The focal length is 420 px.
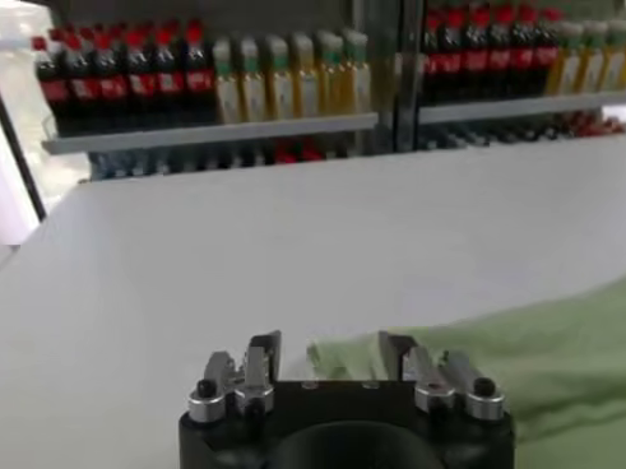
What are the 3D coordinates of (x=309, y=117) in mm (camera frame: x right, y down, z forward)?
(-11, -321, 1165)

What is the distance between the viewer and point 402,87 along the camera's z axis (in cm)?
107.2

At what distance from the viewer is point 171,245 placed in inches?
18.67

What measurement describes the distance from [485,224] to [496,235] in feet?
0.078

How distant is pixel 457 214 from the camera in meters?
0.512

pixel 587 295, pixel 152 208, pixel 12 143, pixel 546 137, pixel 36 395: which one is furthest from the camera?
pixel 546 137

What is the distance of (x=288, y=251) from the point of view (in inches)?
17.89

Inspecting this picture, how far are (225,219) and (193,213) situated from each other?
0.048 meters

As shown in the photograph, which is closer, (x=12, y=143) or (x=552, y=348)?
(x=552, y=348)

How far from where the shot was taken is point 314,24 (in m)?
1.357

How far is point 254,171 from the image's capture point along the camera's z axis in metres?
0.651

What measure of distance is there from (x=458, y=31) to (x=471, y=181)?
0.760 m

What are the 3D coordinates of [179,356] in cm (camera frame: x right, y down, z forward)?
(-10.7, 9.7, 33.0)

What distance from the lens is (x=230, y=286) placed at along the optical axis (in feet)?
1.334

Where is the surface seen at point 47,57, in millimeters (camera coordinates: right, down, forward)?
(-647, -430, 1011)

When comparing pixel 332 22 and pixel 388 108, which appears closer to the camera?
pixel 388 108

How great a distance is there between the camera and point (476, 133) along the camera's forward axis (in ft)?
4.756

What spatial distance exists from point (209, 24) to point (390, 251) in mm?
1155

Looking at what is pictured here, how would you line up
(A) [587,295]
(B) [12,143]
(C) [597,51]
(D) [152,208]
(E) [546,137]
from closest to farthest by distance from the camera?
(A) [587,295] < (D) [152,208] < (B) [12,143] < (C) [597,51] < (E) [546,137]

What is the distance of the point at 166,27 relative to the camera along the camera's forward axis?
115.2 cm

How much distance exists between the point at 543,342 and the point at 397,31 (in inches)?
35.71

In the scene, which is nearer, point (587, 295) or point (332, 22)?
point (587, 295)

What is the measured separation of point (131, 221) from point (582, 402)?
49.2 centimetres
